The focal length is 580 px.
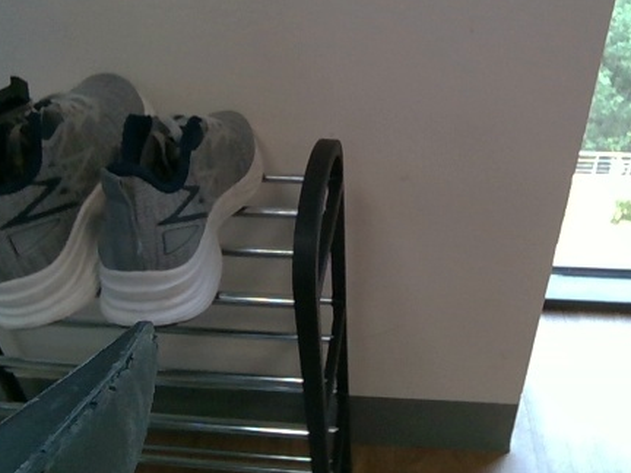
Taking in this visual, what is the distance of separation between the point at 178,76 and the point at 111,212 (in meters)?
0.215

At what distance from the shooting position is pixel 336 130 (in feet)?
1.843

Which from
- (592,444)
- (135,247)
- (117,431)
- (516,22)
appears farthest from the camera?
(592,444)

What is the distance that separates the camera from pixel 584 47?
0.498 meters

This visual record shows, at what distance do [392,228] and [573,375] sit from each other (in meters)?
0.576

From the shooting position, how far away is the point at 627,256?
3.787 feet

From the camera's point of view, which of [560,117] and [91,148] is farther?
[560,117]

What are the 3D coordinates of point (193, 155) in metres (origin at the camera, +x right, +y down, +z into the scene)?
(-0.082, -0.055, 0.396)

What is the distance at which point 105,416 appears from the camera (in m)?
0.084

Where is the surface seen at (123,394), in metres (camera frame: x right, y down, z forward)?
(-0.028, 0.023, 0.088)

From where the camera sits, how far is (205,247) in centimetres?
41.6

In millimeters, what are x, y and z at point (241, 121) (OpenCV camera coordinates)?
(-64, -100, 508)

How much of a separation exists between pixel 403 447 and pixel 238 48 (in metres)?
0.651

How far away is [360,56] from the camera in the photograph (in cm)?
52.1

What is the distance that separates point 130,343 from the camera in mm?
93

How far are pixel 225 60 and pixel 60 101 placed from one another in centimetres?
17.9

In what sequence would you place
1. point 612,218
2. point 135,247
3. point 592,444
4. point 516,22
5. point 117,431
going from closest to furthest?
point 117,431, point 135,247, point 516,22, point 592,444, point 612,218

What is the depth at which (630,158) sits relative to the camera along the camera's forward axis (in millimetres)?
1022

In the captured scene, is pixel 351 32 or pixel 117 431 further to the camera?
pixel 351 32

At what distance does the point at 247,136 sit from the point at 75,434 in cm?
43.0

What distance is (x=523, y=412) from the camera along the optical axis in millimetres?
932

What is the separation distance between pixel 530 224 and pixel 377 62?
245mm

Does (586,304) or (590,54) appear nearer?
(590,54)
